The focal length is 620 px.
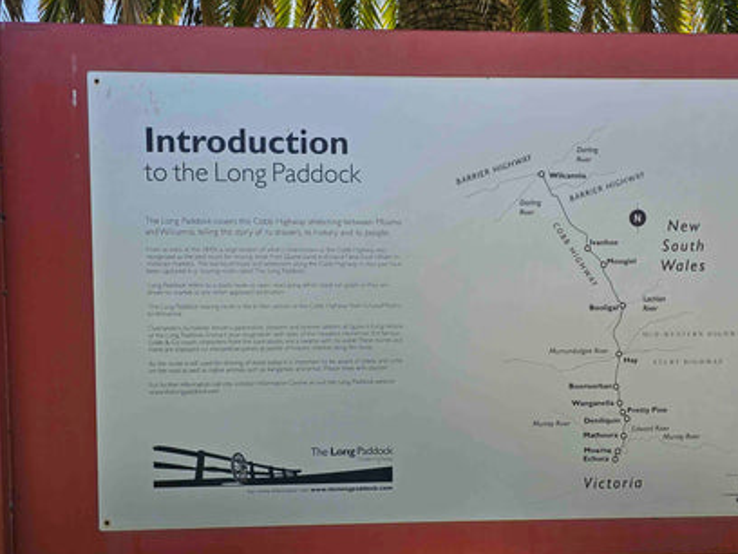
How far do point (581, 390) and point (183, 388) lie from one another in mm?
1278

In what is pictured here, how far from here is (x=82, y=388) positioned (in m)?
2.01

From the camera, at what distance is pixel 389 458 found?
6.52ft

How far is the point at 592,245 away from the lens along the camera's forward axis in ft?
6.45

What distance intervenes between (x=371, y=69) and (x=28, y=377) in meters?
1.44

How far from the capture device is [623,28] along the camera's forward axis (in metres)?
5.92

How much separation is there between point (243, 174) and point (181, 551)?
1.21m

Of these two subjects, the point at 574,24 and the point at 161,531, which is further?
the point at 574,24

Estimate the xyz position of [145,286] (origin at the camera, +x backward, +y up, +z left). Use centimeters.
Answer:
(-200, -3, 69)

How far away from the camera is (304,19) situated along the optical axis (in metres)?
5.66

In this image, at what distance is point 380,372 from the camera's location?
1992 mm

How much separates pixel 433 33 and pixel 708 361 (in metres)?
1.40

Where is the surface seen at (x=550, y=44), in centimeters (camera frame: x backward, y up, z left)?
(-197, 74, -59)

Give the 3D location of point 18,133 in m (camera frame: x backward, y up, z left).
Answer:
(-2.02, 0.44, 1.07)

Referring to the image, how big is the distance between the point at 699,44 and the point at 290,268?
1.51 meters

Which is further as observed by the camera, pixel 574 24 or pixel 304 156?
pixel 574 24

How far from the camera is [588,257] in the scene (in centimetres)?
197

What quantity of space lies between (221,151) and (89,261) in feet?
1.76

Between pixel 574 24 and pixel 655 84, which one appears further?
pixel 574 24

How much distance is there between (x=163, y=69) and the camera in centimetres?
201

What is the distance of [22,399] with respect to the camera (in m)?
2.01
